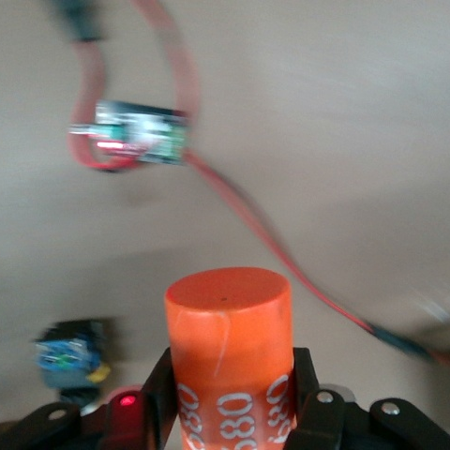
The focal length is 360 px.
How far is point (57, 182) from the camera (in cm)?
25.0
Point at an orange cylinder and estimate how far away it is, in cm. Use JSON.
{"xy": [227, 314], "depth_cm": 12.0}
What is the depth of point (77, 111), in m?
0.24
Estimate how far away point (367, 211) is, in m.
0.26
